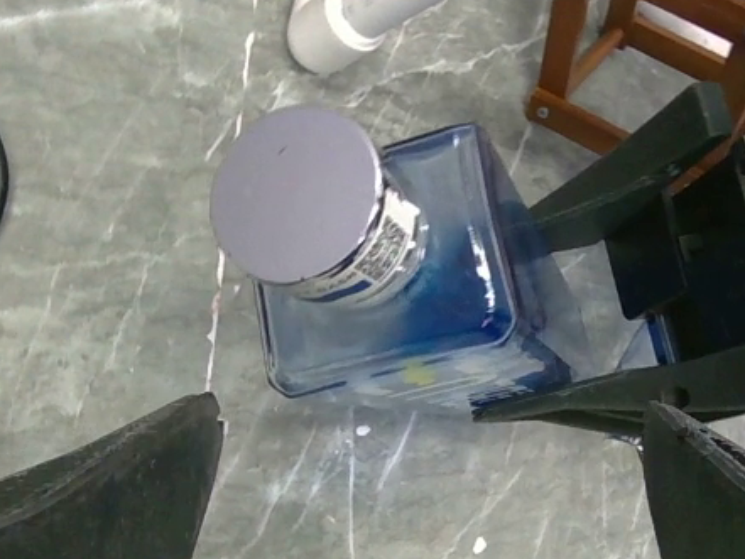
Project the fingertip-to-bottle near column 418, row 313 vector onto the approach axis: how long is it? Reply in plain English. Estimated 2.2 cm.
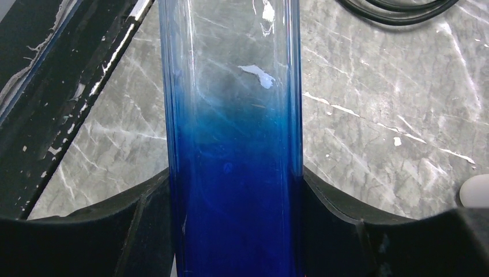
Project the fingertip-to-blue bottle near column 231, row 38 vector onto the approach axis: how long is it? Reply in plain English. Estimated 1.3 cm.
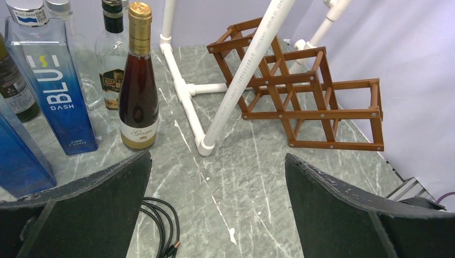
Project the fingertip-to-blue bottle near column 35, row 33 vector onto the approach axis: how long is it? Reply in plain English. Estimated 17.6 cm.
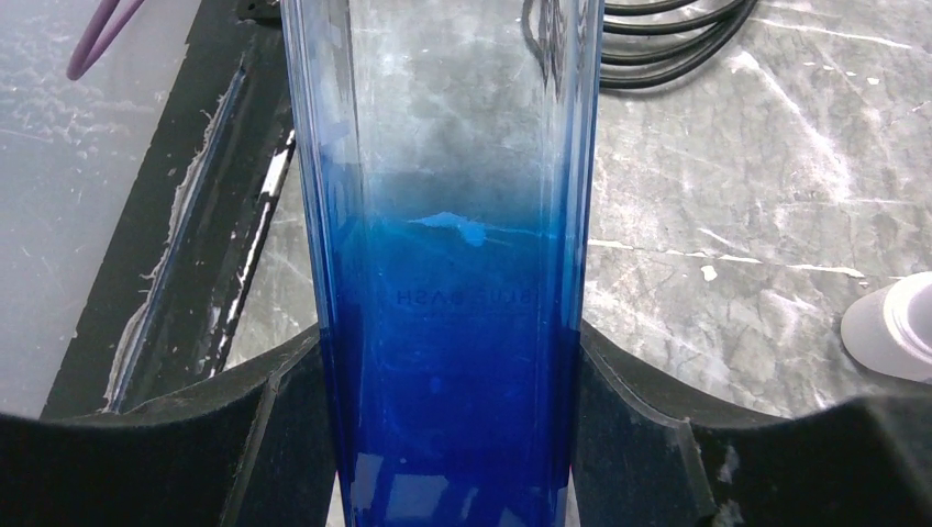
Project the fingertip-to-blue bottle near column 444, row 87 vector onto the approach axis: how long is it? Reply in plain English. Estimated 0.6 cm.
